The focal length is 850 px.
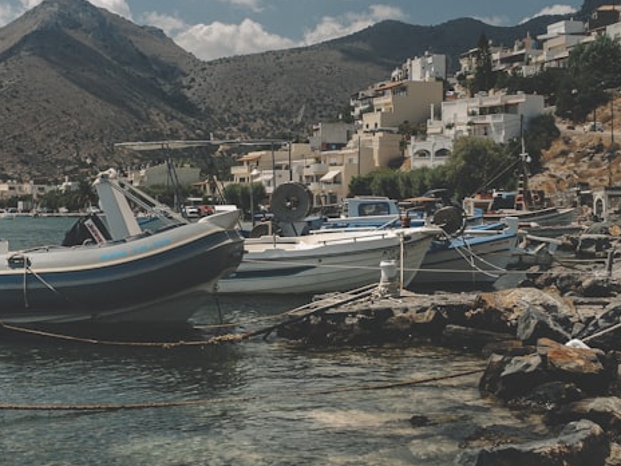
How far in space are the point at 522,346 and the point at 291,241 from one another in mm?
14096

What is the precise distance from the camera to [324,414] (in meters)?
12.4

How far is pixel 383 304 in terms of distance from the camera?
20.5 metres

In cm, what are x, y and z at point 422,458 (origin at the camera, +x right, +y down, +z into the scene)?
(122, 255, 1009)

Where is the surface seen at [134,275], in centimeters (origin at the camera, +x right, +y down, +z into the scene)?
(-398, 97, 1890)

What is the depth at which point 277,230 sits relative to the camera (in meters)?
34.5

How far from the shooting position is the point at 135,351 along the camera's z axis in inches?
703

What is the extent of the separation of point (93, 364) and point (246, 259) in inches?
478

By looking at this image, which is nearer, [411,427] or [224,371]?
[411,427]

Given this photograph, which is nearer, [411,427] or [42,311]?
[411,427]

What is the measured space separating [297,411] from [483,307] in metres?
8.19

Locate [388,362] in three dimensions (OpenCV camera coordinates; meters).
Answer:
(1.45, 2.48, 16.95)

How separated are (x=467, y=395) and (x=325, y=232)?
61.0ft

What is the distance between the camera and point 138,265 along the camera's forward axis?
1889 cm

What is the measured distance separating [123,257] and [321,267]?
10.5 m

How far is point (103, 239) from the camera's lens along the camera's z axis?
2242cm

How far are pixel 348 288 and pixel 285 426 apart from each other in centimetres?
1687

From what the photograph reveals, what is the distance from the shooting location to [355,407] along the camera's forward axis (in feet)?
42.0

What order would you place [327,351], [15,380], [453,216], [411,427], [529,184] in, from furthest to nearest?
[529,184]
[453,216]
[327,351]
[15,380]
[411,427]

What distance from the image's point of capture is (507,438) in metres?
10.6

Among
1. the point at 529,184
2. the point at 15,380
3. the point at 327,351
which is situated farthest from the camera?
the point at 529,184

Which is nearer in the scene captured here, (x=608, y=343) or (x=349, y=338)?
(x=608, y=343)

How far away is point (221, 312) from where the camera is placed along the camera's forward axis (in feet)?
78.8
